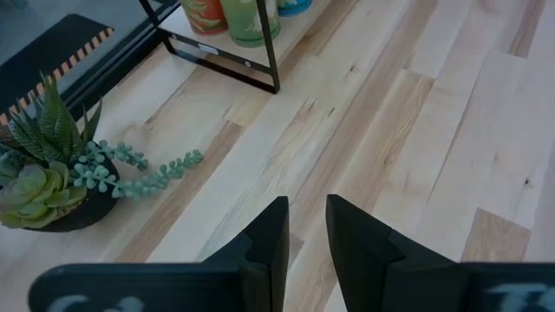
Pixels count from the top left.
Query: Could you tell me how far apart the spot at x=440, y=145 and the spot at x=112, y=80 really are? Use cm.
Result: roughly 45.3 centimeters
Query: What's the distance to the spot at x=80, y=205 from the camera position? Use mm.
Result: roughly 267 millimeters
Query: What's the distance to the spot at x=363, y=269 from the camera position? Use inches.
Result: roughly 2.7 inches
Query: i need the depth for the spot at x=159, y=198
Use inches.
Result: roughly 12.7 inches
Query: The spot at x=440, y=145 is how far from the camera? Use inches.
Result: roughly 12.3 inches
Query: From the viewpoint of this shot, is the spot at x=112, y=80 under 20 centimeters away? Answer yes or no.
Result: no
